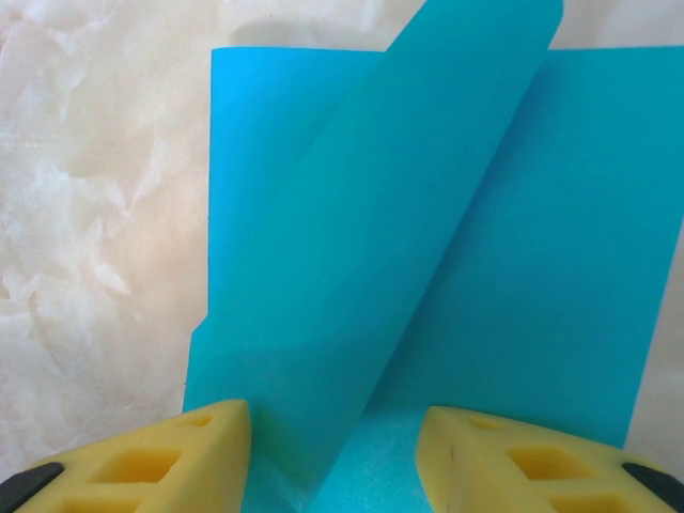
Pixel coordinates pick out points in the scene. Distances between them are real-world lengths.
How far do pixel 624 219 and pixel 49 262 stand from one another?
15.3 cm

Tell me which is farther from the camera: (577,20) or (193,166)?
(193,166)

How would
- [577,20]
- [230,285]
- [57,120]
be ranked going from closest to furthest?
[577,20] < [230,285] < [57,120]

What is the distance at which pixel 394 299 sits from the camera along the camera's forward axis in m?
0.077

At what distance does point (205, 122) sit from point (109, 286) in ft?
0.193

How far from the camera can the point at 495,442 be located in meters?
0.070

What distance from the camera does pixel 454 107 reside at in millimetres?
73

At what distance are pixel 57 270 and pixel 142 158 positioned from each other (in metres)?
0.054

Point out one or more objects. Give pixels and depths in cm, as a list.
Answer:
- flat sheet (556, 278): 7.3 cm

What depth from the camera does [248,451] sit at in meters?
0.091

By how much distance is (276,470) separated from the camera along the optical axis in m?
0.086

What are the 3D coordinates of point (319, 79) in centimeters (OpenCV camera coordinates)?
(-0.5, -3.6, 8.4)

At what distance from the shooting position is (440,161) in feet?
0.247

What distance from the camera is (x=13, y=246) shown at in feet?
0.455

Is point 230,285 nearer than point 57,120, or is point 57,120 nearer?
point 230,285

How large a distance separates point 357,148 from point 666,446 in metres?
0.073

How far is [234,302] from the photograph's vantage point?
0.279 ft

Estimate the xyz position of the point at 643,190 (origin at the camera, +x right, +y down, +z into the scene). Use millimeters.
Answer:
(48, -11, 66)
